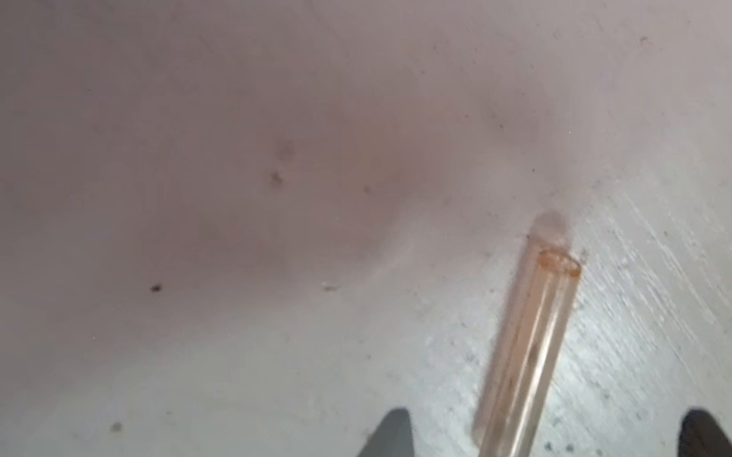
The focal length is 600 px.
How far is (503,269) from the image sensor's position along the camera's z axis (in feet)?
0.41

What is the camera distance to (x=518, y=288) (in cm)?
12.7

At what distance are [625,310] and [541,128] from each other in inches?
1.73

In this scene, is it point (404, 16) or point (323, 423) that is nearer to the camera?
point (404, 16)

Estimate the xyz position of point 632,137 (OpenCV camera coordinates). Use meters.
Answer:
(0.054, -0.017, 0.114)

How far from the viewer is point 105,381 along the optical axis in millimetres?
137

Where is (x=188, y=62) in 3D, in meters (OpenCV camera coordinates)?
(-0.030, -0.028, 0.116)

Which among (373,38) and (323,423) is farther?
(323,423)

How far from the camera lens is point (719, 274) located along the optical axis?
123mm

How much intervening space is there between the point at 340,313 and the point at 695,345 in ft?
0.26

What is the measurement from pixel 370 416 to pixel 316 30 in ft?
0.24

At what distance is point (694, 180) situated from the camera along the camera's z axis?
0.12m

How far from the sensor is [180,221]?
126 mm

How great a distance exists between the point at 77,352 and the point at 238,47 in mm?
61

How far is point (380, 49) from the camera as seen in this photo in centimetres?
11.2

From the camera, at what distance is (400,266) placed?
4.98 inches

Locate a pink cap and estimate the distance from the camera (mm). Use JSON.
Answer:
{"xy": [524, 362], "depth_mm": 133}
